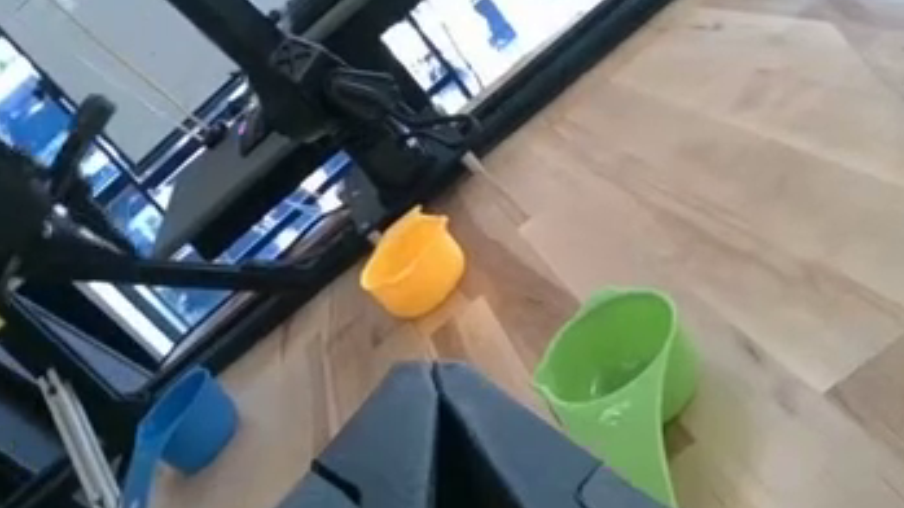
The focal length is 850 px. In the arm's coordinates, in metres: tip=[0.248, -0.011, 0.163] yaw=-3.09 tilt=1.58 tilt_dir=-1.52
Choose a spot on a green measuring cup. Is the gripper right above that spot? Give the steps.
Green measuring cup: pixel (628, 408)
Going straight down, the gripper lands: below the picture
Offset right in the picture ≈ 0.000 m
Offset up in the picture ≈ 0.187 m
Picture right, in the arm's axes = (cos(yaw), sin(yaw)) = (cos(-3.09), sin(-3.09)) = (-0.999, -0.052)
Picture up, in the arm's axes = (-sin(yaw), cos(yaw)) = (0.052, -0.999)
Move = offset right · picture right + offset up · picture up = 0.000 · (-0.999, -0.052) + 0.187 · (0.052, -0.999) = (0.010, -0.187) m
Goal = tip + move = (0.248, -0.011) + (0.010, -0.187) = (0.258, -0.198) m
Length of the move = √(0.010² + (-0.187)²) = 0.187 m
Lined up (within 0.02 m)? 0.187 ≥ 0.02, so no
